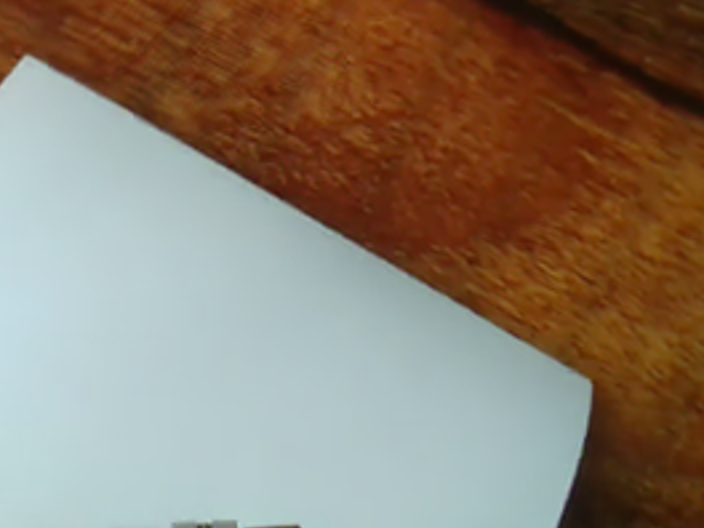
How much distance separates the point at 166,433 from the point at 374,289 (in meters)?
0.079

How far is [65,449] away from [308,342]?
78 millimetres

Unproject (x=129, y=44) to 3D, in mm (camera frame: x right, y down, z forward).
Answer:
(-72, -71, 382)

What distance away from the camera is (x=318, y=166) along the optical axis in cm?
39.0

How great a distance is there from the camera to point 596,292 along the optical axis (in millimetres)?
400

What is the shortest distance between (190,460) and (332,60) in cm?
13.6

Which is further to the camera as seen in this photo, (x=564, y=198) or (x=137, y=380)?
(x=564, y=198)

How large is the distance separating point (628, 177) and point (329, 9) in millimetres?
110

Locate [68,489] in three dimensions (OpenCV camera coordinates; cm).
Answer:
(-8.1, 6.4, 33.9)

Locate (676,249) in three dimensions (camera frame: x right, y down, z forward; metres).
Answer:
(0.103, -0.005, 0.401)

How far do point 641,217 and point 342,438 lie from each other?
0.124 meters

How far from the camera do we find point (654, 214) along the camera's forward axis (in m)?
0.400

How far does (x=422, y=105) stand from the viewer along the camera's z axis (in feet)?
1.286

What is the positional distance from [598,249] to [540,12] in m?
0.079

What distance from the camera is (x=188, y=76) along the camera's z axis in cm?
38.4

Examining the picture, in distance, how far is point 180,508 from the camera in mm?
343

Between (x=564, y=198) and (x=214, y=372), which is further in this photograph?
(x=564, y=198)

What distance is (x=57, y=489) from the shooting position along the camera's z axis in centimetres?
33.8

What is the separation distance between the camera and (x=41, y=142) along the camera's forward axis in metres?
0.359

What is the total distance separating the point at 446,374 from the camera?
37.0cm

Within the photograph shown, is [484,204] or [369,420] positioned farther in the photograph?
[484,204]
